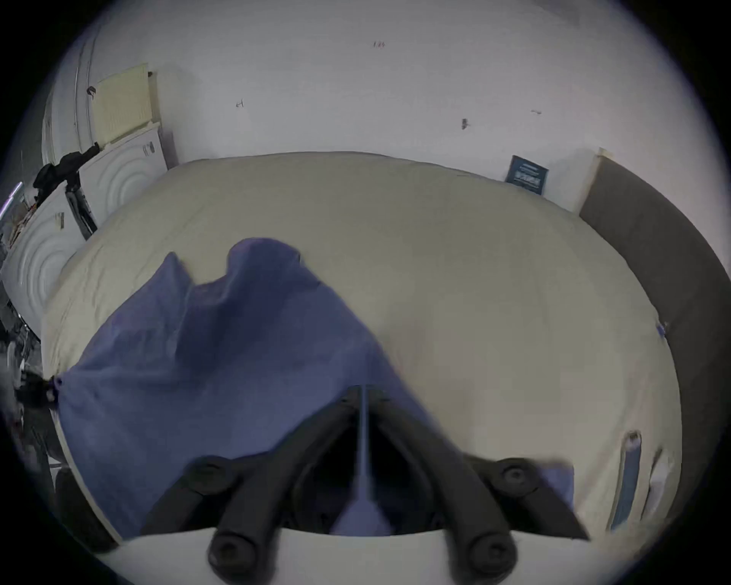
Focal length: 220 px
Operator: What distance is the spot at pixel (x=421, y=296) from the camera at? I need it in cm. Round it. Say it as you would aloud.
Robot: Twenty-four centimetres.
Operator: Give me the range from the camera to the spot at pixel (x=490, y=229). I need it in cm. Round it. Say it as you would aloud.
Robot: Thirty-six centimetres.
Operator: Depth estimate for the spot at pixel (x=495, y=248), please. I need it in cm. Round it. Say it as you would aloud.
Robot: Thirty-two centimetres.
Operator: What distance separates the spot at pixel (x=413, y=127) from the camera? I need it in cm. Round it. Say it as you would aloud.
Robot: Sixty-three centimetres.
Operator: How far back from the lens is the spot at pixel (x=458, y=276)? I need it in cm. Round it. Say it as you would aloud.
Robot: Twenty-six centimetres.
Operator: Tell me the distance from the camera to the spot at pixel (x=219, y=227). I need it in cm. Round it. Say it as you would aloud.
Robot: Thirty-two centimetres.
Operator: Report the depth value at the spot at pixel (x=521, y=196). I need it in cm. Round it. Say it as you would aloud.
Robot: Fifty-six centimetres.
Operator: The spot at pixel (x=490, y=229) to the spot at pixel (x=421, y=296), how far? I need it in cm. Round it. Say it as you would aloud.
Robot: Twenty-five centimetres.
